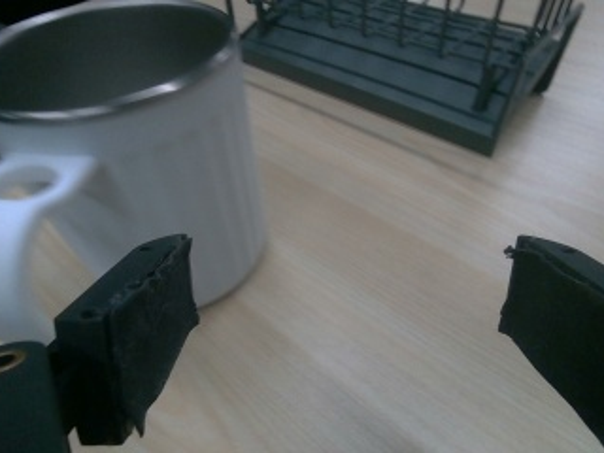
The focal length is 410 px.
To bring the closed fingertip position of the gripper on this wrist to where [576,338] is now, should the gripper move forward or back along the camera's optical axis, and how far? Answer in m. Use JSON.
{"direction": "back", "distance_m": 0.038}

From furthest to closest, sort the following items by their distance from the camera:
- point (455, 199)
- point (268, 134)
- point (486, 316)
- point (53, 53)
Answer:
point (268, 134), point (455, 199), point (486, 316), point (53, 53)

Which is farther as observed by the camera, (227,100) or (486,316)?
(486,316)

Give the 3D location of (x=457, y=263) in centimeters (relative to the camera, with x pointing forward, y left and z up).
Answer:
(19.3, -7.4, -1.8)

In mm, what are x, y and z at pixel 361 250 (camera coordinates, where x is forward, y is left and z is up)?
(201, -29, -12)

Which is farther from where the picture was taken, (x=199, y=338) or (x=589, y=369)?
(x=199, y=338)

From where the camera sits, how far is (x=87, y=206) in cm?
12.7

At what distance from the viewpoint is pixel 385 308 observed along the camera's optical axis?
178 mm

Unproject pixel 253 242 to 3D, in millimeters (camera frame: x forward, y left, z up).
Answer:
(182, 21, -7)

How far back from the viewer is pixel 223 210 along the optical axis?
0.501ft

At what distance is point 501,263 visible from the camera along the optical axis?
0.192 metres

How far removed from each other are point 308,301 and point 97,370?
124 mm

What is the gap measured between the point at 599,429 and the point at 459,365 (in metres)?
0.093

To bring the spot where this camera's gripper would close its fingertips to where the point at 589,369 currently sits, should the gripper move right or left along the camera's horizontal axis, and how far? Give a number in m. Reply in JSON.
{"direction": "right", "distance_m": 0.040}

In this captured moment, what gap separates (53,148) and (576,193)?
0.243 meters

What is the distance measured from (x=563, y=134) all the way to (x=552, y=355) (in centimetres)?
22.7

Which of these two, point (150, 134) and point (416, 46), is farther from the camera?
point (416, 46)

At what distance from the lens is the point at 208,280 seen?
16.8 centimetres

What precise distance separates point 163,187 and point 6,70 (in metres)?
0.067

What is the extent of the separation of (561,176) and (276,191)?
0.535 feet

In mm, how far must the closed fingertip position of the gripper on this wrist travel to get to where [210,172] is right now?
56

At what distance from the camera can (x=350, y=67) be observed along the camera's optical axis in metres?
0.292

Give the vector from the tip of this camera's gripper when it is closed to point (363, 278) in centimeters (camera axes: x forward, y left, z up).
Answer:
(7.7, -1.7, -1.5)

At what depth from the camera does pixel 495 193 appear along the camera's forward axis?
0.732ft

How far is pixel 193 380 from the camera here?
0.527 feet

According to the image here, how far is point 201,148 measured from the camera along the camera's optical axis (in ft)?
0.426

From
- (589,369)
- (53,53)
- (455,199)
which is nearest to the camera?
(589,369)
